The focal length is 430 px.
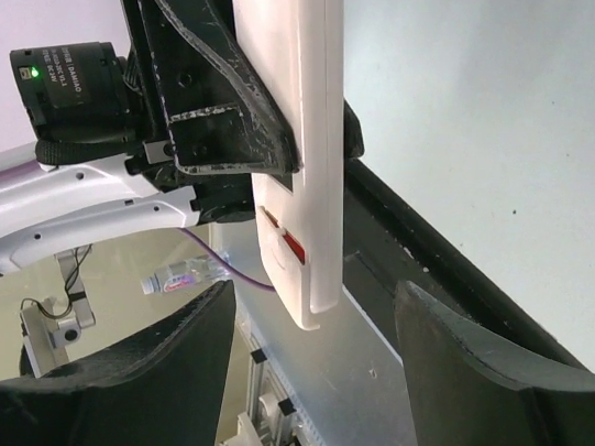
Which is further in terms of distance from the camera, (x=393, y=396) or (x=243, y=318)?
(x=243, y=318)

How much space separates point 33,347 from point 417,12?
739 mm

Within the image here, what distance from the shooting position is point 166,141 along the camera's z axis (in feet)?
0.672

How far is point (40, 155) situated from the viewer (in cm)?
24.3

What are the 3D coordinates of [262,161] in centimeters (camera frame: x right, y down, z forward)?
(-1.2, -2.0, 14.5)

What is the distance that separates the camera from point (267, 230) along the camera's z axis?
7.02 inches

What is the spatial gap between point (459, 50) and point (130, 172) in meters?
0.256

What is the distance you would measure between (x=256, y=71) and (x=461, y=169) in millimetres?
236

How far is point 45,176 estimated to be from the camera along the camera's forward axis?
0.330 meters

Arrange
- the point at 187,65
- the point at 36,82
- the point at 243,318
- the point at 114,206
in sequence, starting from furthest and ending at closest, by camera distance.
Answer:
the point at 243,318
the point at 114,206
the point at 36,82
the point at 187,65

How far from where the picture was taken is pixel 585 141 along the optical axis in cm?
24.7

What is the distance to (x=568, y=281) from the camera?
0.909ft

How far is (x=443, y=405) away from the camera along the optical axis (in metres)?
0.086

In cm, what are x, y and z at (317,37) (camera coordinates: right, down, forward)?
(0.6, -5.1, 11.9)

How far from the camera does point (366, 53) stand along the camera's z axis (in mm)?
401

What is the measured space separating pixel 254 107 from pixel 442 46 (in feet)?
0.791

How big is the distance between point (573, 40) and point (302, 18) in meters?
0.208

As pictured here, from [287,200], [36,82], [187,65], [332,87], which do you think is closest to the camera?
[332,87]

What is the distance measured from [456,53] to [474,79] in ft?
0.083

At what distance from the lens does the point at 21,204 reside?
332 millimetres

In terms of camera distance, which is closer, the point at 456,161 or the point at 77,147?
the point at 77,147

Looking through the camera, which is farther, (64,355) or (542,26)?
(64,355)

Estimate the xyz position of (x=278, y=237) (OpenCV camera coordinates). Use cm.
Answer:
(-0.7, 0.6, 16.5)
